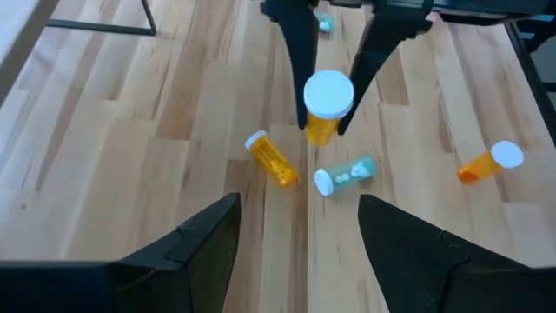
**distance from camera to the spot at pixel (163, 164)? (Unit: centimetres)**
It's roughly 30.3 cm from the lens.

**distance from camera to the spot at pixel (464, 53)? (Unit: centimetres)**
It's roughly 41.3 cm from the lens.

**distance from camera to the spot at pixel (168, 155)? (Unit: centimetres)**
It's roughly 30.7 cm from the lens.

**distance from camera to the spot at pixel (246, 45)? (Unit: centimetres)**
It's roughly 38.2 cm from the lens.

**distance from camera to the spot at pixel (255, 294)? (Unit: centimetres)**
It's roughly 26.2 cm from the lens.

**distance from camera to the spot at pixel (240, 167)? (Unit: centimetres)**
It's roughly 30.9 cm from the lens.

